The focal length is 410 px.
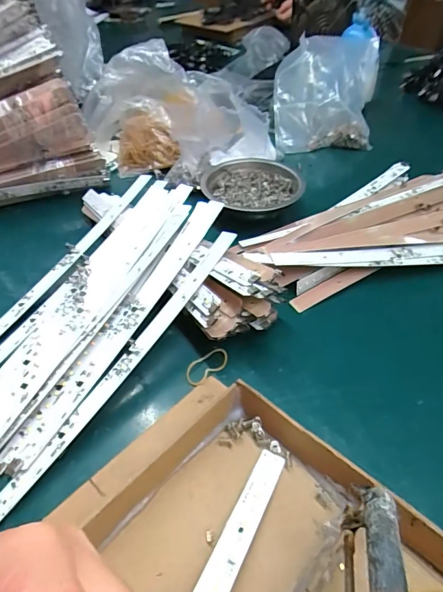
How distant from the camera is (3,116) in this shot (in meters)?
0.463

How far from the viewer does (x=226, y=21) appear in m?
1.125

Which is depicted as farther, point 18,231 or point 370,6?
point 370,6

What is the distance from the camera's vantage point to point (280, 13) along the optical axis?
3.856 ft

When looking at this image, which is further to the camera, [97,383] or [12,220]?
[12,220]

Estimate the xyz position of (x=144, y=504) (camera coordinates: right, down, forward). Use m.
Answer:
(-0.051, 0.137, 0.268)

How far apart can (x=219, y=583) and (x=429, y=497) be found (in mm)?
150

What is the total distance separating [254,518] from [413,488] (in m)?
0.112

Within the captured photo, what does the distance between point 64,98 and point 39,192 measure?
0.408 feet

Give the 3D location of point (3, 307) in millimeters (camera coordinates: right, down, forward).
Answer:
(-217, 11, 404)

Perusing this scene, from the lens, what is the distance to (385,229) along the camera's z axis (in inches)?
17.56

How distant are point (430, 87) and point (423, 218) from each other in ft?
1.398

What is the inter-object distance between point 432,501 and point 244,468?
0.126 m

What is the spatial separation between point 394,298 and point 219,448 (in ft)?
0.748

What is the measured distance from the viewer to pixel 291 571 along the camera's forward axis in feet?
0.790

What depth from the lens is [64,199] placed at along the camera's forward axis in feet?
1.839

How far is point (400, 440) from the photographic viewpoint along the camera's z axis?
0.300 m

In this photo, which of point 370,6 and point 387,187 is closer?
point 387,187

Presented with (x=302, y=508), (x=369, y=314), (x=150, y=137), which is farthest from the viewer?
(x=150, y=137)

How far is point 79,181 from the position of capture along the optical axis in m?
0.541

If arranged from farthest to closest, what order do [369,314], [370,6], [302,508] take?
[370,6], [369,314], [302,508]

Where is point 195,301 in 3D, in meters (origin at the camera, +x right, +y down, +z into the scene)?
(-0.022, 0.004, 0.346)

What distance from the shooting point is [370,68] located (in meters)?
0.669
